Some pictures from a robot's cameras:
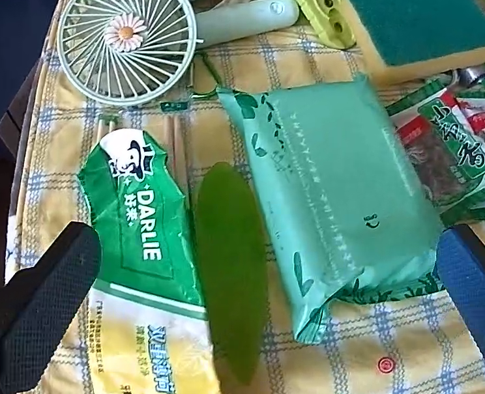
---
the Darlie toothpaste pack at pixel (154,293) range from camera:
6.7in
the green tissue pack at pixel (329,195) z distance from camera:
7.1in
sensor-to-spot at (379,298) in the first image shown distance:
6.9in
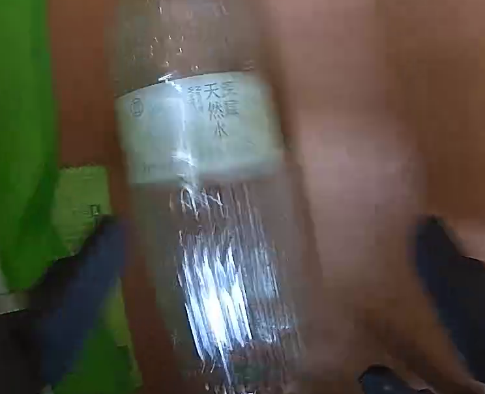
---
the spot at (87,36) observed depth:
6.4in
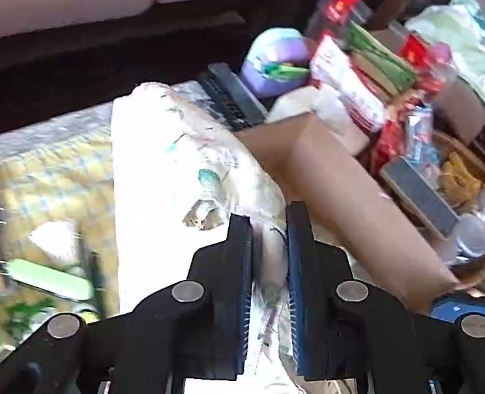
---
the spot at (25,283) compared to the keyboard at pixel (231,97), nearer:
The spot at (25,283)
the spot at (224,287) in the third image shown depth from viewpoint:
3.5in
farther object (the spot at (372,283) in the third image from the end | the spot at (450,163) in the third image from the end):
The spot at (450,163) in the third image from the end
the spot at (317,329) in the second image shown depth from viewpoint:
7.6in
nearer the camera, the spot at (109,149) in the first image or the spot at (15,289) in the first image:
The spot at (15,289) in the first image
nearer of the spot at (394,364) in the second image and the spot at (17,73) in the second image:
The spot at (17,73) in the second image
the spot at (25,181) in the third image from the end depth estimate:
8.1in
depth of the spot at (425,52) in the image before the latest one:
4.6in
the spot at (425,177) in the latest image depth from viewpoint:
30.9in
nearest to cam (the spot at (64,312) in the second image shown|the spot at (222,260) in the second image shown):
The spot at (64,312) in the second image shown
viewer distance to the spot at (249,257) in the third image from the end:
7.8in
